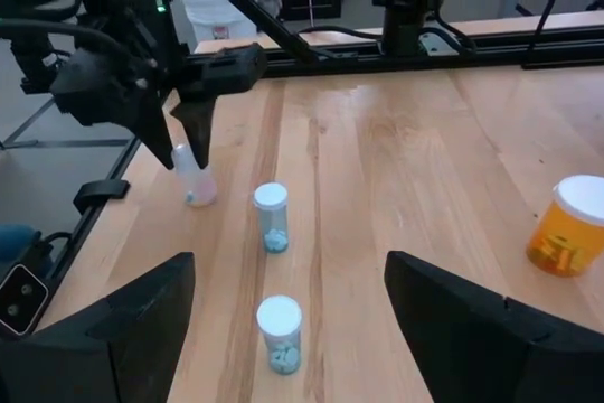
<question>side-to-side offset of the white cap near (x=582, y=191) from fingertips
Reply in plain English.</question>
<answer>Seen from the wrist camera, the white cap near (x=582, y=191) is offset from the fingertips by 8.4 inches to the right.</answer>
<question>Is the gripper going to be short of the bottle near (x=271, y=191) even after moving 11 inches in the direction it points? Reply YES or NO.</question>
<answer>NO</answer>
